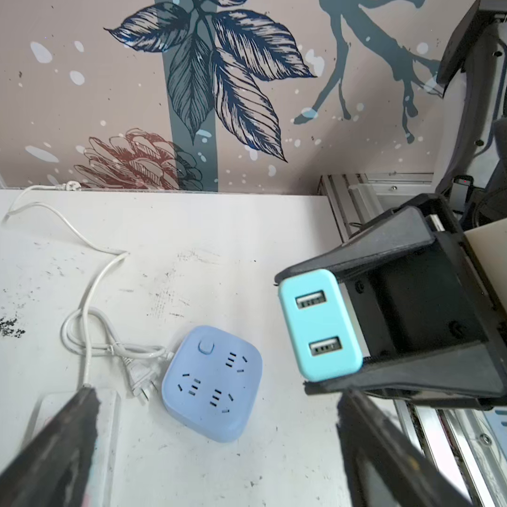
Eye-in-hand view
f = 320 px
how far left-right is the teal plug @ 320,324 relative to the hand
Measure in inches. Answer in JSON. Positive means right.
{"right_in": 1.7}

Still short of the teal plug @ 320,324 after the jaws advance 4 in straight ahead? Answer in JSON.
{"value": false}

Check whether the blue socket cube @ 211,383 sits less than 20 in away from the jaw tips. Answer in JSON.
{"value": true}

